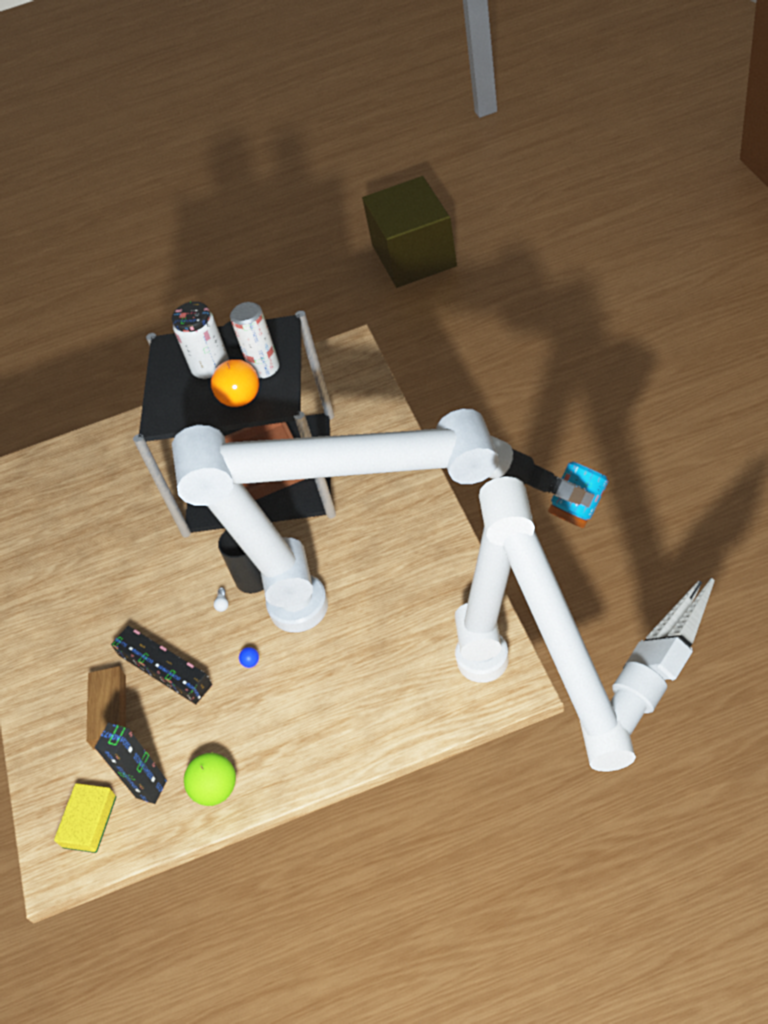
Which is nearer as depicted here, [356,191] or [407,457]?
[407,457]

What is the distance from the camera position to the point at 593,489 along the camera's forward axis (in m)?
1.859

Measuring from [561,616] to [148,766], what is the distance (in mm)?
686

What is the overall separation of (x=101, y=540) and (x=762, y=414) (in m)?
1.863

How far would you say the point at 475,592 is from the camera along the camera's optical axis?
166.8cm

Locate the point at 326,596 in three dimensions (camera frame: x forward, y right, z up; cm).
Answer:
(195.5, -10.0, -14.8)

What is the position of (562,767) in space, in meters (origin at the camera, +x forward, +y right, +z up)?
(2.547, 0.406, -0.581)

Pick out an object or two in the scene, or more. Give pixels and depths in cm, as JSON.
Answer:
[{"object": "box", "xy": [162, 665], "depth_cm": 189.3}]

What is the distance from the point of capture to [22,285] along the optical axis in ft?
12.972

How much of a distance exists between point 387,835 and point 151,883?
1.794 ft

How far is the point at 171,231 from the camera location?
4007mm

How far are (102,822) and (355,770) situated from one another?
1.330 ft

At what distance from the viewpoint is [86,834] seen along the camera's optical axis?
1733 mm

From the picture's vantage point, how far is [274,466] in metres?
1.644

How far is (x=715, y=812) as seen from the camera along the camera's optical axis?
2429mm

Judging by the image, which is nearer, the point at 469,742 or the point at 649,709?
the point at 649,709

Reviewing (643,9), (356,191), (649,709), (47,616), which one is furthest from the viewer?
(643,9)

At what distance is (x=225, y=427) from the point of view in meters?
1.886
